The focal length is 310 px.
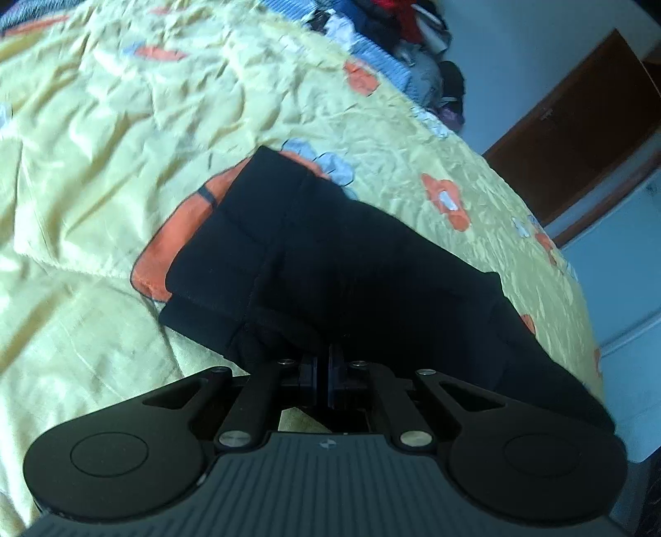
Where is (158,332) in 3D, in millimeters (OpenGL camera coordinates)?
(-86, -28, -140)

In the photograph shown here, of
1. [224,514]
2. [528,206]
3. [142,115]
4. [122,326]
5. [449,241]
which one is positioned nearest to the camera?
[224,514]

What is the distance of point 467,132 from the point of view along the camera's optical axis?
2107 mm

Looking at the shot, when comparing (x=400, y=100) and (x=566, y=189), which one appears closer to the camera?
(x=400, y=100)

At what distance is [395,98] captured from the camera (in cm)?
55.8

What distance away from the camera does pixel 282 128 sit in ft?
0.923

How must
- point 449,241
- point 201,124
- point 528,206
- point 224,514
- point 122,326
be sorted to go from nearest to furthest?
point 224,514, point 122,326, point 201,124, point 449,241, point 528,206

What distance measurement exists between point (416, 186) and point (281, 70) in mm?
242

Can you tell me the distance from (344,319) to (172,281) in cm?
10.3

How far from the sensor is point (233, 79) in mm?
287

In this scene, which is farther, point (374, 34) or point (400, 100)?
point (374, 34)

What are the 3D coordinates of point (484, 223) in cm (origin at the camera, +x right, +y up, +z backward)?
(24.7, 8.5, -43.4)

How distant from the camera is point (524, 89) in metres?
1.664

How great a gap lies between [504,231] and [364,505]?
0.538 metres

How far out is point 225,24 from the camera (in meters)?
0.364

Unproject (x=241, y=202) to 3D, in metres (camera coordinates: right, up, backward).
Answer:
(-0.056, 0.049, -0.193)

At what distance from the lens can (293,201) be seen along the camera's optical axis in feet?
0.682

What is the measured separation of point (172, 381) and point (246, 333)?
4.6cm

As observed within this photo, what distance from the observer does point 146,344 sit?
0.436 feet

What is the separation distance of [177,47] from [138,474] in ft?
1.414

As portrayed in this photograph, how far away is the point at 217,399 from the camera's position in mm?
78

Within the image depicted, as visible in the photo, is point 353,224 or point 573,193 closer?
point 353,224

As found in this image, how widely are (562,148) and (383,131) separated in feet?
7.869
